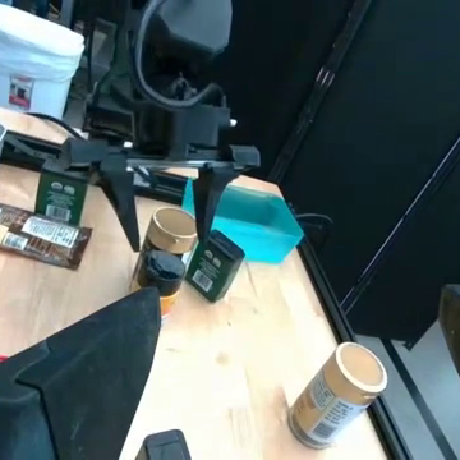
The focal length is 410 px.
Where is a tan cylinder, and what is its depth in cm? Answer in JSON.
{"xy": [343, 390], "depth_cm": 39.3}
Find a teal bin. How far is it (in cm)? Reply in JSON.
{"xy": [268, 216], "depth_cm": 75.0}
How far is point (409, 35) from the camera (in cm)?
122.2
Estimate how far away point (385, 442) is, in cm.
48.1
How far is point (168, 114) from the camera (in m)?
0.34
